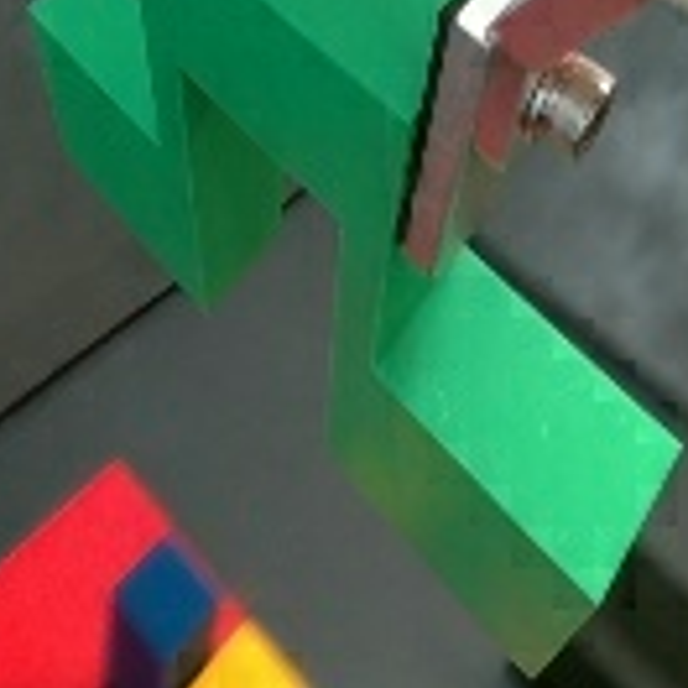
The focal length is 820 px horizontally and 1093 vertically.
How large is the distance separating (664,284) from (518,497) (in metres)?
0.51

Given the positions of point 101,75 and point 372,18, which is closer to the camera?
point 372,18

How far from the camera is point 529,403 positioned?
0.541 ft

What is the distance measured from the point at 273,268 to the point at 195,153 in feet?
1.38

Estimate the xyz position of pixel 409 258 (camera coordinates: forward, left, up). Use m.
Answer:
(0.137, -0.010, 0.011)

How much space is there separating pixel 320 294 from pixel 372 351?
43.2cm

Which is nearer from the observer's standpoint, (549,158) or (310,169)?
(310,169)

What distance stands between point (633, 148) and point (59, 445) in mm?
448

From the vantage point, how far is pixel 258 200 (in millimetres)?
210

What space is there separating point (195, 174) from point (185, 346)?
359 mm

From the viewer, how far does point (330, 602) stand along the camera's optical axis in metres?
0.46

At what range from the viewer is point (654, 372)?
0.62m

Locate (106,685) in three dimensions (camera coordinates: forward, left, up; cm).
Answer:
(33.2, 9.7, -10.4)

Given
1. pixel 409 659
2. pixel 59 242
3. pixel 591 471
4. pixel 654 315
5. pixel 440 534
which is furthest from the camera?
pixel 654 315

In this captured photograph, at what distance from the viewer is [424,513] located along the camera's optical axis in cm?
18.2

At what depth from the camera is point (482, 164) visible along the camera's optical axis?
0.400 ft

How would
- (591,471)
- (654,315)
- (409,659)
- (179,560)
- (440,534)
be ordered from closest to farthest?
1. (591,471)
2. (440,534)
3. (179,560)
4. (409,659)
5. (654,315)

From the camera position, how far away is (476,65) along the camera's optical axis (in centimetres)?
10.5

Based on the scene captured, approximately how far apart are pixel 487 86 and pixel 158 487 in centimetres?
39.0

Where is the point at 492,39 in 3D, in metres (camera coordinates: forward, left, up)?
(0.103, -0.018, 0.029)

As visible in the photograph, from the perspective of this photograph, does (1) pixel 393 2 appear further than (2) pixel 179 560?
No

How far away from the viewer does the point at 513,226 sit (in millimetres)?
655

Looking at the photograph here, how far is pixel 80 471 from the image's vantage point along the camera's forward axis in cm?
45.7
